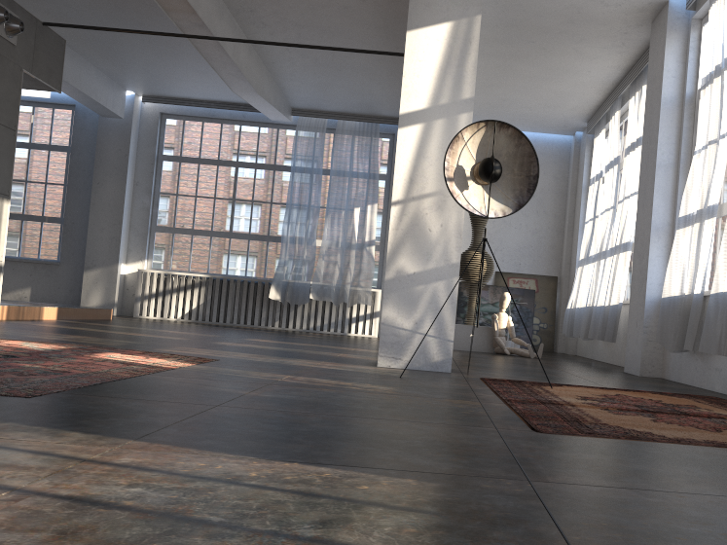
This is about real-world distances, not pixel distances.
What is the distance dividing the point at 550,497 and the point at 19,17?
917cm

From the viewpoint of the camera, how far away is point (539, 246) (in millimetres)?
15607

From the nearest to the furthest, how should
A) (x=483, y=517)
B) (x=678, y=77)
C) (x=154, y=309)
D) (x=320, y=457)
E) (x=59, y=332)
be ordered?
1. (x=483, y=517)
2. (x=320, y=457)
3. (x=59, y=332)
4. (x=678, y=77)
5. (x=154, y=309)

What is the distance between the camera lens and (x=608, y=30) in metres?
9.98

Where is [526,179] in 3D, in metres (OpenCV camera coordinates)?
(1.22, -0.70, 6.39)

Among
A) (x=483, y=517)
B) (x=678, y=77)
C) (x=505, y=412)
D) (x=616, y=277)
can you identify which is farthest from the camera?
(x=616, y=277)

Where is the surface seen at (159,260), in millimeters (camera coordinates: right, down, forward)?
(-3672, -213, 16085)

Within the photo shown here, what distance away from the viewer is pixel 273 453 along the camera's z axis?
2436 mm

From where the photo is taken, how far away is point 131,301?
52.9 ft

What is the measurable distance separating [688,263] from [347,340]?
19.6 feet

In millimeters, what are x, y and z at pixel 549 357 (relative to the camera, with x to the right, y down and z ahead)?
(2667, 1223, 12167)

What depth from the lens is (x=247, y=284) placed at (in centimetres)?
1566

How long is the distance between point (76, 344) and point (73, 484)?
5.07 m

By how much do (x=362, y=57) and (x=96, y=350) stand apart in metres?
7.48

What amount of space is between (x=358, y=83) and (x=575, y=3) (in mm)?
4894

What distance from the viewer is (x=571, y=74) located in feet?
38.8

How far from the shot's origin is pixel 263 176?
16.0 m

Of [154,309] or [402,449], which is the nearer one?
[402,449]

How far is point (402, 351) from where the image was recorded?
22.4 ft

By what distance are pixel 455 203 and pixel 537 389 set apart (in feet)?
6.25

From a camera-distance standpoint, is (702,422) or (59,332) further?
(59,332)

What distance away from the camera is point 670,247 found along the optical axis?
8736mm

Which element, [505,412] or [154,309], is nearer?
[505,412]
